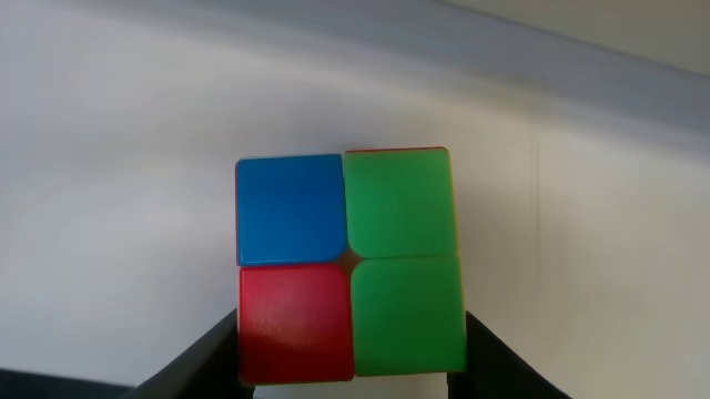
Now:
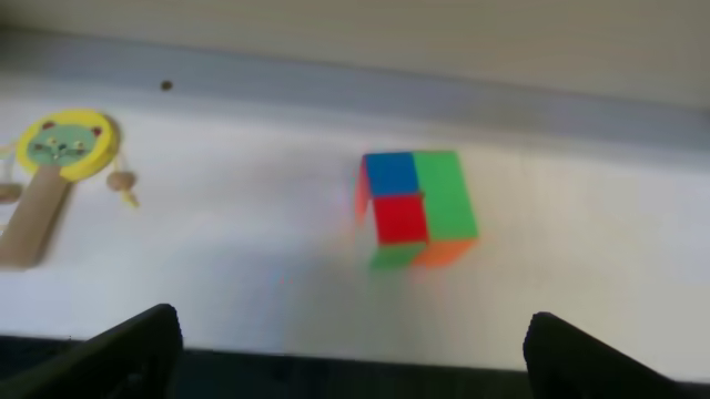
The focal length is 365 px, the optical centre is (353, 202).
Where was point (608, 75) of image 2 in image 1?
[659, 28]
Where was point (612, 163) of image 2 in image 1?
[642, 149]
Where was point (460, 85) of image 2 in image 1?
[458, 17]
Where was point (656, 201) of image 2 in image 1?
[690, 206]
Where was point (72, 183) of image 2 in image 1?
out of view
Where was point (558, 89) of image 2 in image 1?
[586, 41]
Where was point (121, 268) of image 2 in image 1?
out of view
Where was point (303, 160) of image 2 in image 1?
[213, 87]
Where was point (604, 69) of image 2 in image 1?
[656, 17]
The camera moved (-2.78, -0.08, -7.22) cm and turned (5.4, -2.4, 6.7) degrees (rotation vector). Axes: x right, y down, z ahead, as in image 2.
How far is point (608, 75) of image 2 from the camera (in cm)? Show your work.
In image 1: (659, 28)
Lens distortion: small
Corrected for the turn = (659, 28) rotated by (-5.4, 2.4, -6.7) degrees = (651, 29)
Disparity in y = 29 - 75 = -46 px
Pixels from centre = 29 - 202 = -173 px
Depth = (focal length · move down - pixels from centre · move ahead) / disparity = (365 · (-0.08) - (-173) · (-7.22)) / (-46) = (-29.2 - 1249.06) / (-46) = -1278.26 / (-46) = 27.8 cm
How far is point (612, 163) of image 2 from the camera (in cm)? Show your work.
In image 1: (642, 149)
Lens distortion: small
Corrected for the turn = (642, 149) rotated by (-5.4, 2.4, -6.7) degrees = (657, 148)
Disparity in x = 657 - 612 = 45 px
Pixels from centre = 657 - 353 = 304 px
Depth = (focal length · move right - pixels from centre · move ahead) / disparity = (365 · (-2.78) - 304 · (-7.22)) / 45 = (-1014.7 - (-2194.88)) / 45 = 1180.18 / 45 = 26.2 cm
